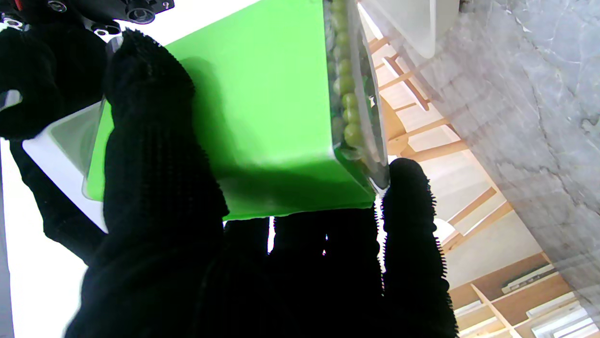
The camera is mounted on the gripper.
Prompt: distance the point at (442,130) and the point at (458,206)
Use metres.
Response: around 0.142 m

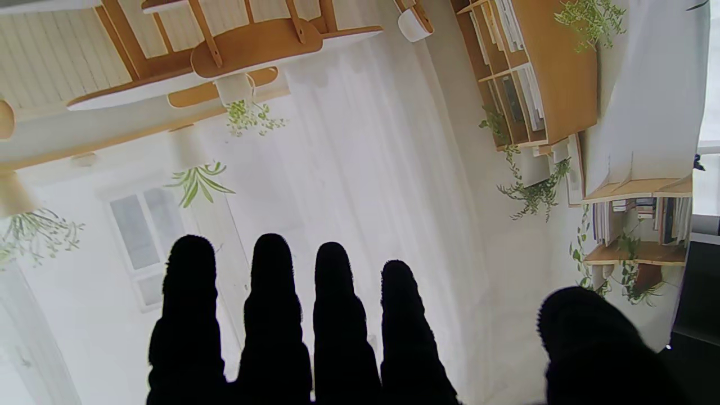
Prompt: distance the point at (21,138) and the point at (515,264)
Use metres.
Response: around 0.716 m

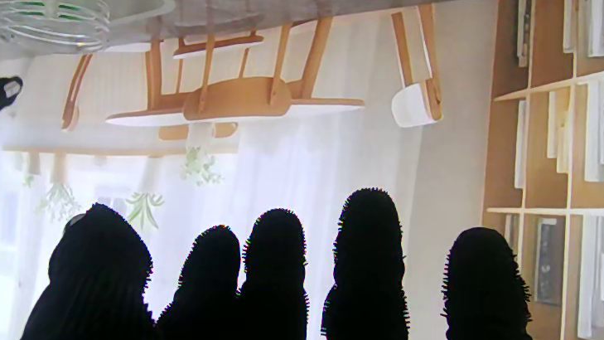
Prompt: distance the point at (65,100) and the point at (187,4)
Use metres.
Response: around 0.344 m

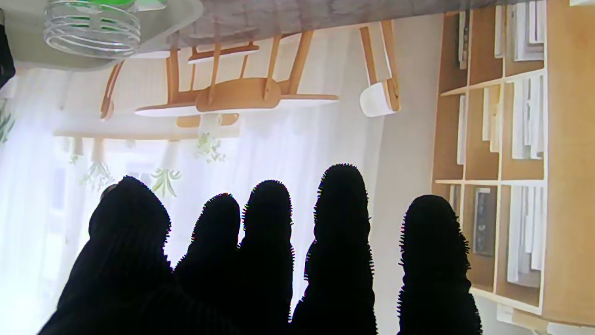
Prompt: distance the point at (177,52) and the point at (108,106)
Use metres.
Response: around 0.192 m

